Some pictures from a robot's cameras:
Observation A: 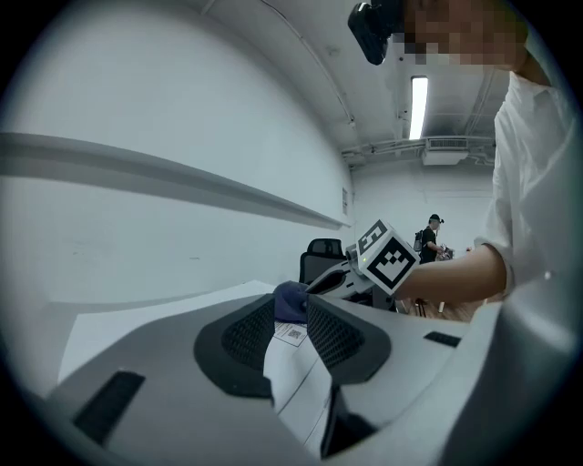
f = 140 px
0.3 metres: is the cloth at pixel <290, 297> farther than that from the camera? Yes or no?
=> No
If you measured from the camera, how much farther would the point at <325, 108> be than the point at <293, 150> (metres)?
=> Roughly 0.38 metres
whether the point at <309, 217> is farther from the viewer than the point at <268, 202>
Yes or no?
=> Yes
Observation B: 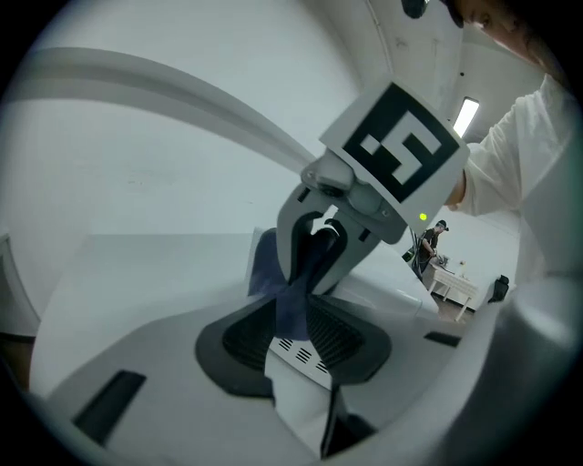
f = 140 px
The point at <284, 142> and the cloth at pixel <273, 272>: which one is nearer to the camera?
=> The cloth at pixel <273, 272>
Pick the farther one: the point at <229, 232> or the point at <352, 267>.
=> The point at <229, 232>
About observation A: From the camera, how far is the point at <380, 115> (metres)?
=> Roughly 1.63 metres
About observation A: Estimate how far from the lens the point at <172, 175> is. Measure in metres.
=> Roughly 0.61 metres
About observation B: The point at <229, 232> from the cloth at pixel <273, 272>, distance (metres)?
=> Roughly 0.83 metres
